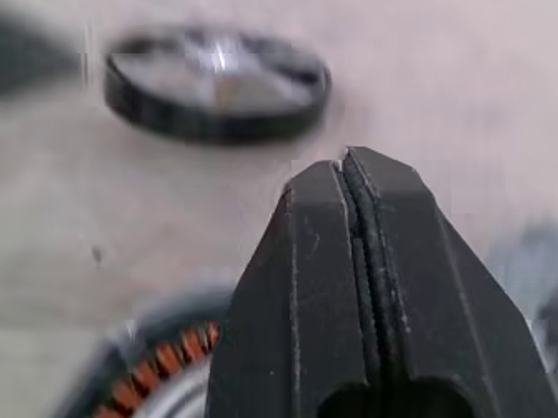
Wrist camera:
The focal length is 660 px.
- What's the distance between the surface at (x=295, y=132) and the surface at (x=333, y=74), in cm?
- ~4.3 centimetres
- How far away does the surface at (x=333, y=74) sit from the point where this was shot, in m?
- ~0.267 metres
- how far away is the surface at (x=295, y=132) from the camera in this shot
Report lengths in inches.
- ~9.4 inches
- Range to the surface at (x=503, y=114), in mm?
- ~243 millimetres
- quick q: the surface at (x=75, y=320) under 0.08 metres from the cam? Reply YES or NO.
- NO
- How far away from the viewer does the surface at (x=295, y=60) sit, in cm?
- ~26.2 centimetres
